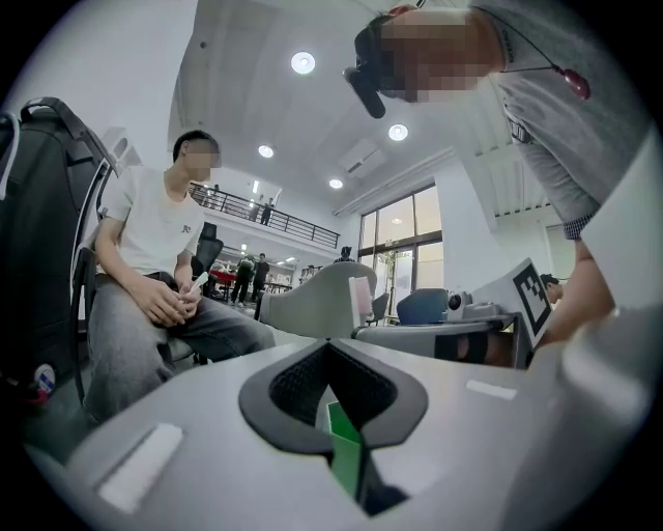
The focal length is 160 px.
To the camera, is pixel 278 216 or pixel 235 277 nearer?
pixel 235 277

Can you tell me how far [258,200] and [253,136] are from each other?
2640mm

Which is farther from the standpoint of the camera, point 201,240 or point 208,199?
point 208,199

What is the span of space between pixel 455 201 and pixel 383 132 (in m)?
2.878

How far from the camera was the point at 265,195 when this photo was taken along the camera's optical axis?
21.018 feet

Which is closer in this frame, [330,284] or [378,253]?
[330,284]

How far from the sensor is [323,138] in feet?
14.589

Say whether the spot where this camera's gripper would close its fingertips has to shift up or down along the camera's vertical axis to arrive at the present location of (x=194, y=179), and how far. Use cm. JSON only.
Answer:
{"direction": "up", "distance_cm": 40.4}

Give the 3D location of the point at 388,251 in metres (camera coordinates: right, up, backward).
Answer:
(2.123, 0.383, -5.390)

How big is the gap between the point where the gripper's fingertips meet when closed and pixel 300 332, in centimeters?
43.2

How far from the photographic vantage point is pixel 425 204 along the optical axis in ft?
14.402

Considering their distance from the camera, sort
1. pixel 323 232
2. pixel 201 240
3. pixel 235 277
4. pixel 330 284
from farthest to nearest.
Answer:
pixel 323 232, pixel 235 277, pixel 201 240, pixel 330 284

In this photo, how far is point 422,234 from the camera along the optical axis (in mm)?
4318

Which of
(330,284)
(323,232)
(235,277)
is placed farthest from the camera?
(323,232)

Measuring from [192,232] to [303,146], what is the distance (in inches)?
232.91

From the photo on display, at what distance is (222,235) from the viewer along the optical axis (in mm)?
5239

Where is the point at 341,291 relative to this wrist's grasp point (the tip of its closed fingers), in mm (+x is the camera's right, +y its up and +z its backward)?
(30, -46, -402)

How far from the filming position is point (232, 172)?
17.266 ft

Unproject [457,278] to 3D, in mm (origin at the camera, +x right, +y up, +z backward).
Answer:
(2917, -374, -2987)

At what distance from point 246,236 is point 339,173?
4460mm

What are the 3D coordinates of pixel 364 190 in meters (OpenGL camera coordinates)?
(1.407, 2.947, -5.995)

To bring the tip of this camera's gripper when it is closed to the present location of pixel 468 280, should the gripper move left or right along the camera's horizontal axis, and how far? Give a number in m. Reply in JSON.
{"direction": "right", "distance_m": 3.045}

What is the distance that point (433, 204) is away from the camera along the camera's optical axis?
4.123 meters

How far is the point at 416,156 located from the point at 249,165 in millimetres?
6215

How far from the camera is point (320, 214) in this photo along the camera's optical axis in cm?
710.4

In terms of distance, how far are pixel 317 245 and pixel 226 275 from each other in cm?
385.6

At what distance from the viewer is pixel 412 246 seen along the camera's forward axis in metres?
4.583
